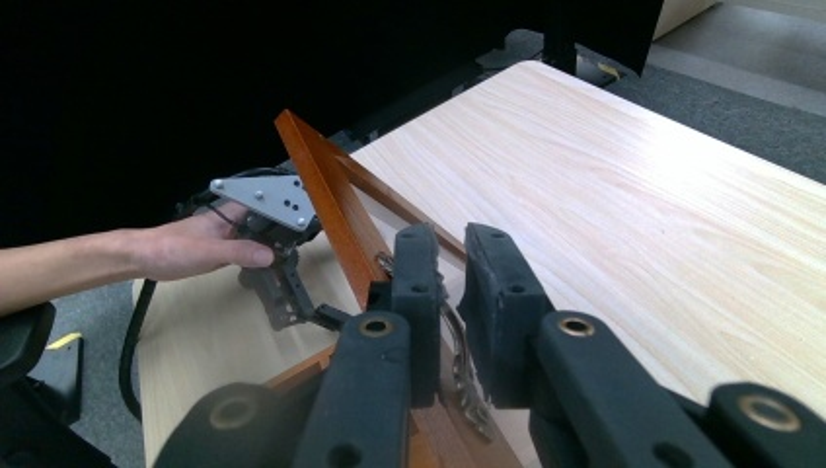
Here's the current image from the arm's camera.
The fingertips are 0.233m off the work surface.
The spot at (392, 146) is 0.000m above the work surface.
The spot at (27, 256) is 0.133m above the work surface.
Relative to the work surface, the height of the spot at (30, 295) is 0.109m.
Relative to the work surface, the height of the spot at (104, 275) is 0.101m.
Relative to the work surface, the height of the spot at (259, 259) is 0.093m.
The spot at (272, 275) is 0.072m above the work surface.
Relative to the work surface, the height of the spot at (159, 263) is 0.103m.
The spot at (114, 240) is 0.121m above the work surface.
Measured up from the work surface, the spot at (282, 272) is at 0.069m.
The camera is 0.321m above the work surface.
